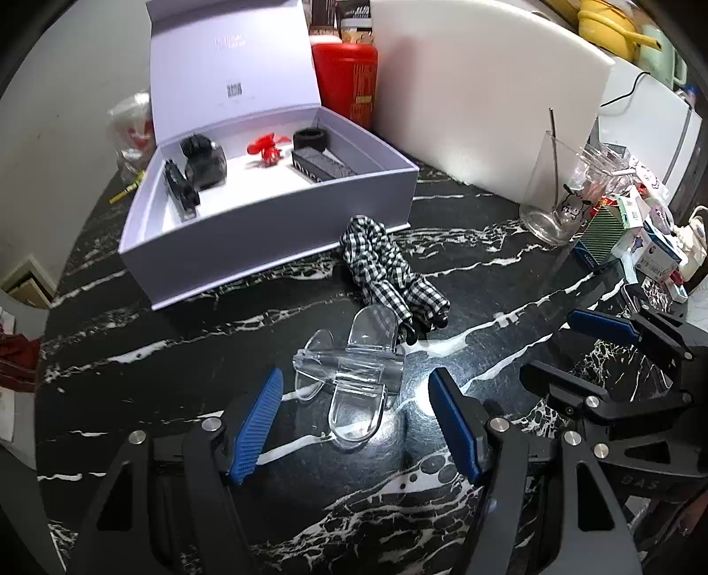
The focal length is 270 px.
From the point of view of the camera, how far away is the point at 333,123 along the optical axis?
0.919 ft

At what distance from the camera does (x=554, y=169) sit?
0.183m

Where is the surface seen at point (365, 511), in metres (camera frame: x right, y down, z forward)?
(0.006, 0.106, 0.105)

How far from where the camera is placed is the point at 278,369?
11.3cm

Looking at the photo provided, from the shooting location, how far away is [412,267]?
0.203 metres

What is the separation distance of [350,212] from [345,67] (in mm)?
255

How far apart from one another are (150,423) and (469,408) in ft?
0.564

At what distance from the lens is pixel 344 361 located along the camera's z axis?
0.452ft

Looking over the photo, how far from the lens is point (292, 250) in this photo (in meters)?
0.195

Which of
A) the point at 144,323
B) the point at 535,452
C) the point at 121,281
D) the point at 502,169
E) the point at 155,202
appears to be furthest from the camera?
the point at 502,169

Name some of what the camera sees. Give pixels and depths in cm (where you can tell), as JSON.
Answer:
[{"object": "red propeller toy", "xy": [265, 148], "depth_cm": 27.2}, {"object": "clear plastic clip", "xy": [354, 367]}, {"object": "long dark carton", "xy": [321, 168], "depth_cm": 24.7}, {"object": "black comb-like clip", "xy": [179, 185], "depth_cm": 20.8}, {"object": "pale lilac box", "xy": [283, 221], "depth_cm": 17.1}, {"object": "black ring", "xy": [311, 139]}]

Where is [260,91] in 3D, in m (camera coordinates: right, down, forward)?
(-0.118, -0.267, 0.258)

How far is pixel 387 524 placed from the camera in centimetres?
10.1

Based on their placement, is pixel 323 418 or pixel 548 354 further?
pixel 548 354

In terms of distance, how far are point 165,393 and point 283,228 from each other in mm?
134

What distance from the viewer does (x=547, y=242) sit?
0.786 feet

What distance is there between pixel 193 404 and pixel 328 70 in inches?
15.77

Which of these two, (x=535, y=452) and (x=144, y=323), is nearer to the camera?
(x=535, y=452)
